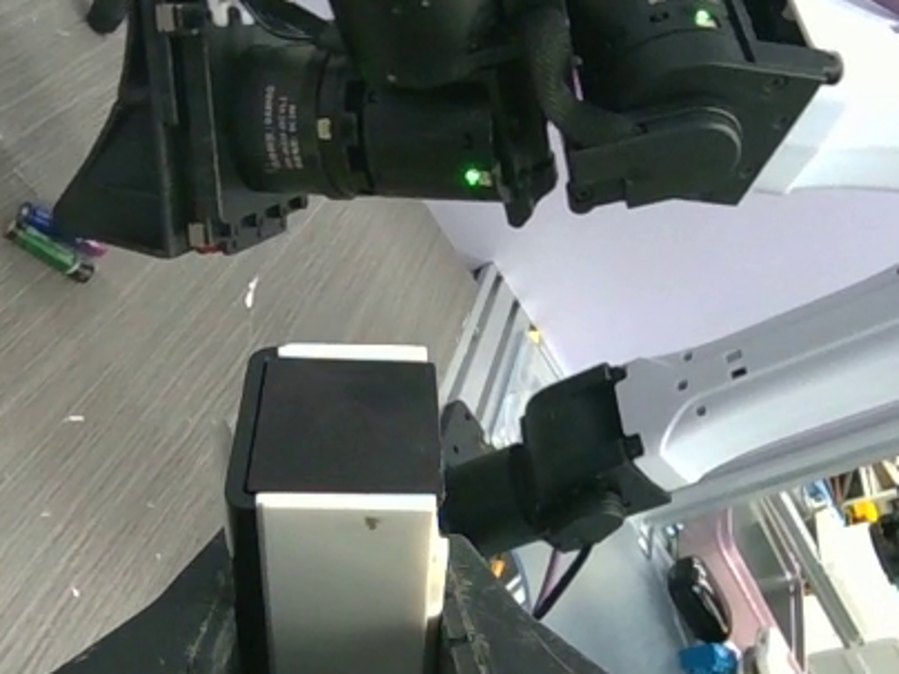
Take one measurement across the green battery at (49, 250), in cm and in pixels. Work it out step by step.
Physical size ≈ 3.9 cm
Opposite edges: (14, 229), (92, 276)
Apparent size = √((92 - 14)² + (276 - 229)²) = 91 px
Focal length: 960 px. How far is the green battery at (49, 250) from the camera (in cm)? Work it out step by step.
Depth = focal length · physical size / apparent size = 960 · 3.9 / 91 = 41.1 cm
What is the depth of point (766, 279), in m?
0.79
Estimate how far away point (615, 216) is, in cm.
80.3
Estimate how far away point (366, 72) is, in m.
0.31
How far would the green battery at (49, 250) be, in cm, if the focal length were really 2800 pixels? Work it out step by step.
Depth = focal length · physical size / apparent size = 2800 · 3.9 / 91 = 120.0 cm
